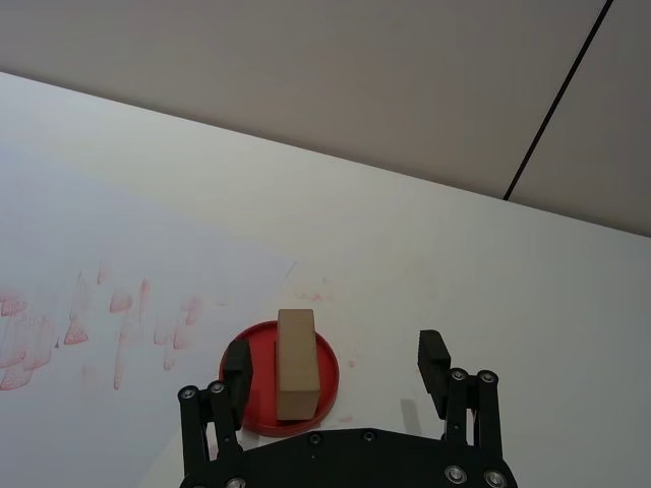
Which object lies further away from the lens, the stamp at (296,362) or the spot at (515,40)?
the spot at (515,40)
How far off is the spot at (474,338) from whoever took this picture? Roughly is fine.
274 millimetres
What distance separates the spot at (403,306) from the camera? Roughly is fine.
285 millimetres
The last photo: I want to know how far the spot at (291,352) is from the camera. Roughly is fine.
193 millimetres
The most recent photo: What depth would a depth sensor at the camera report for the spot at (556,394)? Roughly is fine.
249 millimetres
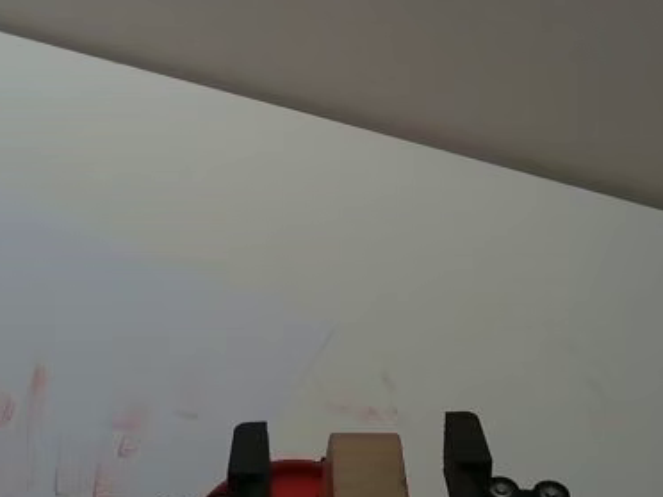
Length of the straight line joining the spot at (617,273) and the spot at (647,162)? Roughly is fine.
73 millimetres
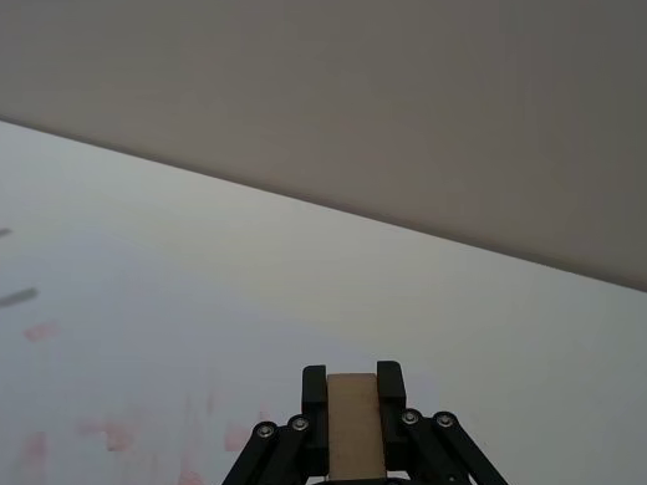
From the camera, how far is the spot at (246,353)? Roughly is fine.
303 millimetres
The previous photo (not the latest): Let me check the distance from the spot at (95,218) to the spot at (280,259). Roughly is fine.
83 millimetres
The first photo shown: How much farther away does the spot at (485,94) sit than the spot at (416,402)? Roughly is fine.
106 millimetres
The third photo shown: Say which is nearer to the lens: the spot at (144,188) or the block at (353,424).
the block at (353,424)
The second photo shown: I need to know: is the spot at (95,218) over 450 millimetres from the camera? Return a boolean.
false
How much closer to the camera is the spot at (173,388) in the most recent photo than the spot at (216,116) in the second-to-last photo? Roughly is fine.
103 millimetres
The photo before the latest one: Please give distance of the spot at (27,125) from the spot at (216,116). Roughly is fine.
95 millimetres
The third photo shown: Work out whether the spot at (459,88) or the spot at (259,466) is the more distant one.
the spot at (459,88)
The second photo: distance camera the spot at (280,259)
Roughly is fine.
303 millimetres
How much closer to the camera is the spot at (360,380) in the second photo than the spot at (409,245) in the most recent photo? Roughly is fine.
140 millimetres
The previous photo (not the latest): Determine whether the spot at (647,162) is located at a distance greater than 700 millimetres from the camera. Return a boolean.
false
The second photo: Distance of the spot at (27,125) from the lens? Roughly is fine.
354 millimetres
